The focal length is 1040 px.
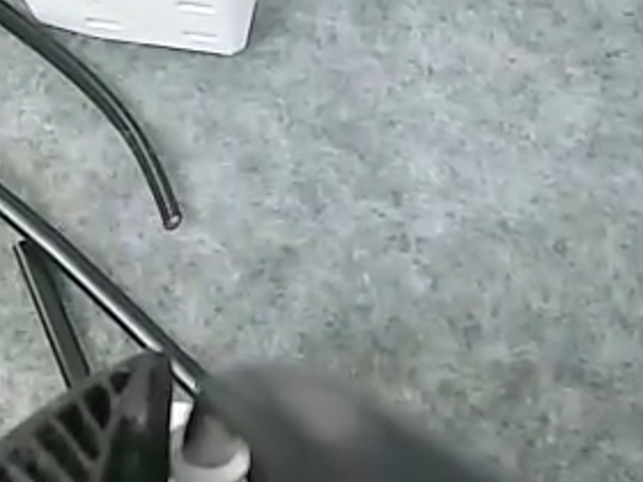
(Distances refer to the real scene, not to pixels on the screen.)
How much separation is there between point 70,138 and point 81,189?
1.2 cm

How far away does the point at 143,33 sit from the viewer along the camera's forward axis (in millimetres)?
227

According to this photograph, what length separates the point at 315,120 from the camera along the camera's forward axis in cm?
22.8

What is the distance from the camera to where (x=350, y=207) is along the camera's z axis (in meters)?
0.222

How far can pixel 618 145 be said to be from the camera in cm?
23.2

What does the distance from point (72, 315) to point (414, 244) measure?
0.237ft

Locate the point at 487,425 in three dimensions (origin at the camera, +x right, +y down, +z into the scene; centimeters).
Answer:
(3.3, 3.6, 21.0)

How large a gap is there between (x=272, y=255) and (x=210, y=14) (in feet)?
0.173

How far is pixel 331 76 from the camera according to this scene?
0.232 m

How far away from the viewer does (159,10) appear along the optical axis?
8.62 inches

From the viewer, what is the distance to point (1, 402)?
20.3 cm

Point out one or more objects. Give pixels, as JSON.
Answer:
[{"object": "black cords", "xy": [17, 17]}]

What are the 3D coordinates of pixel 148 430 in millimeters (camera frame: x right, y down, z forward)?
(-20, 21, 117)

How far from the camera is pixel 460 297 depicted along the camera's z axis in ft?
0.713

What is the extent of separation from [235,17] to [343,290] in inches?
2.45
